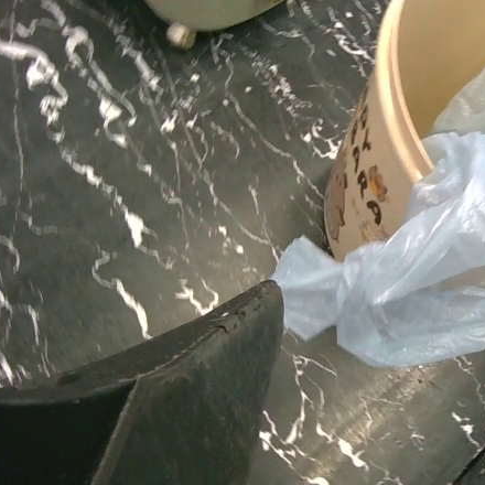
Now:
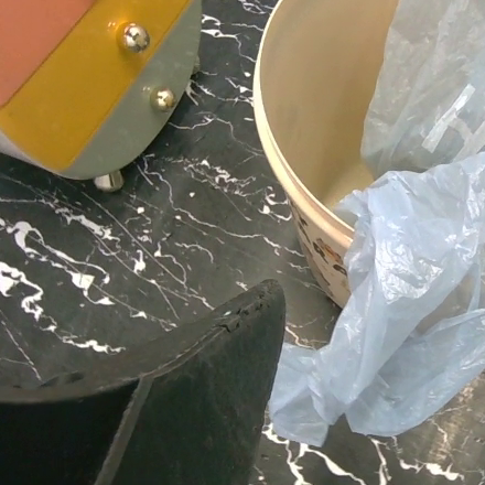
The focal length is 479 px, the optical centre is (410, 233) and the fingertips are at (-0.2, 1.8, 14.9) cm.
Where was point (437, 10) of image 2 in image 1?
out of view
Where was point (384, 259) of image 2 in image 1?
[474, 192]
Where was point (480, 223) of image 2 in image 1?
out of view
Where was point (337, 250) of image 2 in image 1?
[392, 183]
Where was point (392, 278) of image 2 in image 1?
[473, 212]
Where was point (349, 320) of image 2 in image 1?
[413, 231]
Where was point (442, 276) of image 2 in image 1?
out of view
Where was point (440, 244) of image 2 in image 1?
out of view
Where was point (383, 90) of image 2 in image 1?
out of view
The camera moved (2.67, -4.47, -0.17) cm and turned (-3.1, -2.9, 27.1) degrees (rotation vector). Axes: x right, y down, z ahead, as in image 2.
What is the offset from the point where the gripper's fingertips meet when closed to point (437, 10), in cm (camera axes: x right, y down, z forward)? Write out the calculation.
Same point in image 1: out of view, so can't triangulate
Estimated depth ≈ 30.4 cm
Right of the camera = (x - centre x) · depth / focal length = (437 - 410) · 30.4 / 479 = 1.7 cm
Down from the camera = (y - centre y) · depth / focal length = (10 - 233) · 30.4 / 479 = -14.2 cm
From the fingertips = (right, down, depth) - fingertips = (1.7, -14.2, 30.4) - (-0.2, 1.8, 14.9) = (1.9, -16.0, 15.5) cm
Between the fingers? no
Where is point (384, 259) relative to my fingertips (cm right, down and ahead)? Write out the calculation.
Same point in image 1: (474, 192)
Lens distortion: small
Without the rotation = (474, 192) rotated by (3.1, 2.9, -27.1) degrees = (466, 136)
Shift in y = 136 - 259 = -123 px
Pixels from centre = 136 - 233 = -97 px
Depth = (focal length · move down - pixels from centre · move ahead) / shift = (479 · (-4.47) - (-97) · (-0.17)) / (-123) = (-2141.13 - 16.49) / (-123) = -2157.62 / (-123) = 17.5 cm
Right of the camera = (x - centre x) · depth / focal length = (384 - 410) · 17.5 / 479 = -0.9 cm
Down from the camera = (y - centre y) · depth / focal length = (259 - 233) · 17.5 / 479 = 0.9 cm
From the fingertips = (right, down, depth) - fingertips = (-0.9, 0.9, 17.5) - (-0.2, 1.8, 14.9) = (-0.7, -0.9, 2.6) cm
Between the fingers? no
